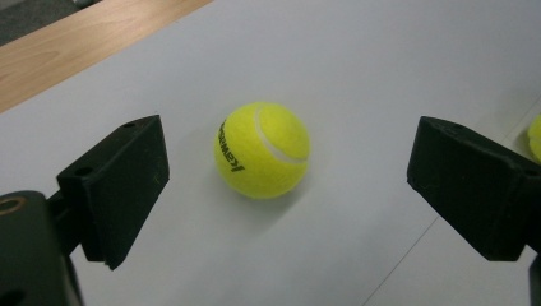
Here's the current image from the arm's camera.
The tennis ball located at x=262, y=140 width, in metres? 0.061 metres
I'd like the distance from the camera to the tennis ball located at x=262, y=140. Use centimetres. 16.5 centimetres
